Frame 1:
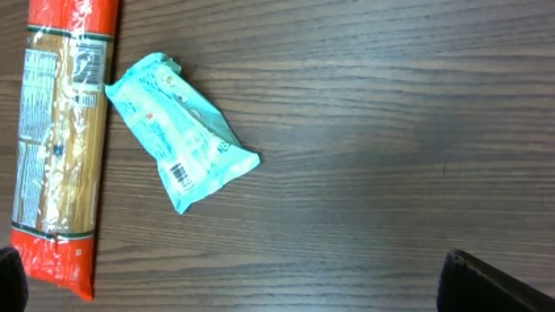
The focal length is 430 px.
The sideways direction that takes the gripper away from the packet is right.
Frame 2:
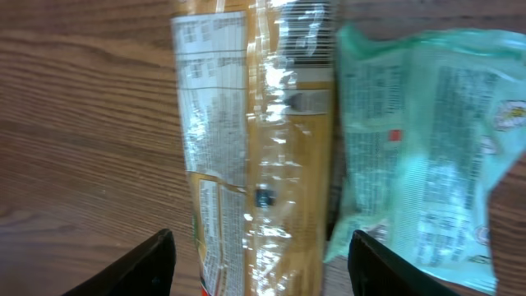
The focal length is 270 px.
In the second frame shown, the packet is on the right.
